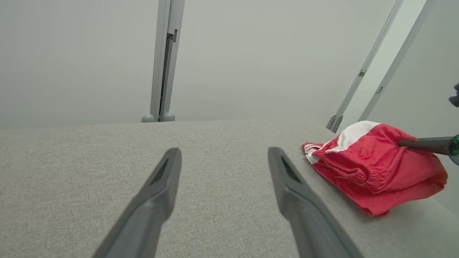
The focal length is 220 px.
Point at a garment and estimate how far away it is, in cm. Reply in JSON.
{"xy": [385, 174], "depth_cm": 31.0}
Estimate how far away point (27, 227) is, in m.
0.19
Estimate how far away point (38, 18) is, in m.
0.44
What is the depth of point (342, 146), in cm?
36.8
